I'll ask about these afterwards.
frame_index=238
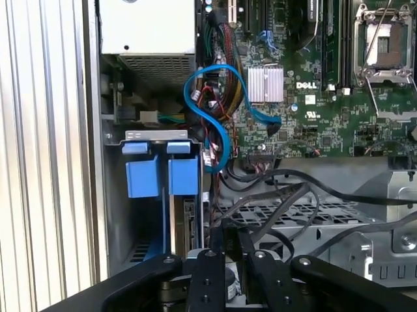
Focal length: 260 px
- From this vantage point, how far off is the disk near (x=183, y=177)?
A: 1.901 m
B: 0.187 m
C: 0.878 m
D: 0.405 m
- B
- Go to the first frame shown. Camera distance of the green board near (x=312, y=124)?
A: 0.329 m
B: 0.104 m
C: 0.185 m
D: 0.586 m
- A
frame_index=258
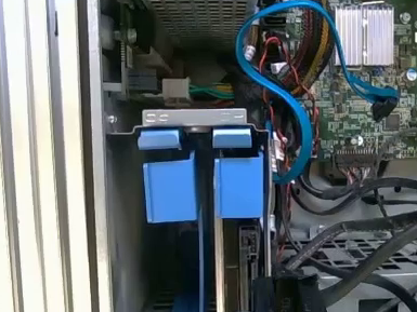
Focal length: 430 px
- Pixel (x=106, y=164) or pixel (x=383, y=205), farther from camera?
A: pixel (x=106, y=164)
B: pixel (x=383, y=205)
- B
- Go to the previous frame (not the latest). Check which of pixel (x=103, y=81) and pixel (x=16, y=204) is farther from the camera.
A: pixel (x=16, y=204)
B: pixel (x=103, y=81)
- A
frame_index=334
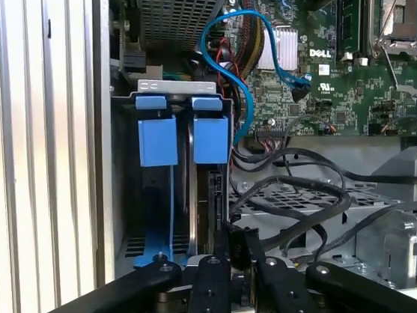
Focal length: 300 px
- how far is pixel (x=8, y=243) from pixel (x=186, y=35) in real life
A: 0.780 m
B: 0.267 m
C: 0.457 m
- B
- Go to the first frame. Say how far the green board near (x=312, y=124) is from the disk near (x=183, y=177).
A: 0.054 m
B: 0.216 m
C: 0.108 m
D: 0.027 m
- B
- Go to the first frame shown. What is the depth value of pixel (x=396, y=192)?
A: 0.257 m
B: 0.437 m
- A
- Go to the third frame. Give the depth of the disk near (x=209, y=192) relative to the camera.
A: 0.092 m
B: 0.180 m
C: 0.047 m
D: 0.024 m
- B
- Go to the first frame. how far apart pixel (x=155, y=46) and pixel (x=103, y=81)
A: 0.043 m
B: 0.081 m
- A
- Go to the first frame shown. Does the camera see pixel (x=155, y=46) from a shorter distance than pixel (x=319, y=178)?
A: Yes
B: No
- A
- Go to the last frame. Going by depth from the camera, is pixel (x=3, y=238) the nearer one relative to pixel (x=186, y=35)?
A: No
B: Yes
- A
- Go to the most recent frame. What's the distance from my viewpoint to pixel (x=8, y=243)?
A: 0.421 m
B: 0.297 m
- B
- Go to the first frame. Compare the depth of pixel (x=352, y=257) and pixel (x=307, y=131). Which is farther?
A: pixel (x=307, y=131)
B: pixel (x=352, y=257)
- A
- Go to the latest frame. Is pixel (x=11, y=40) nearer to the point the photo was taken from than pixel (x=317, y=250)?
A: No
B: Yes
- A
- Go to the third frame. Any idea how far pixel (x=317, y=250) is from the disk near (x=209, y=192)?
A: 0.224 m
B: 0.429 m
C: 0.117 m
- C
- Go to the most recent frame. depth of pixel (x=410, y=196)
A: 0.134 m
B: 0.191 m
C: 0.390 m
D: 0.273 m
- D
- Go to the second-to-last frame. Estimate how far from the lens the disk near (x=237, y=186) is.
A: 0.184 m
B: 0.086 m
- A
